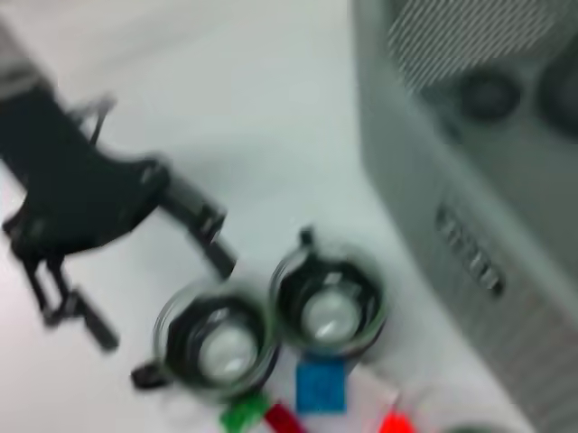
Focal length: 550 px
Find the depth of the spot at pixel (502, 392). 350 mm
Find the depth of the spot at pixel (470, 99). 467 mm
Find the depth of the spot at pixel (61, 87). 545 mm
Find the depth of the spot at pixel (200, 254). 428 mm
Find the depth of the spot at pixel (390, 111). 296 mm
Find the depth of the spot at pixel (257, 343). 383 mm
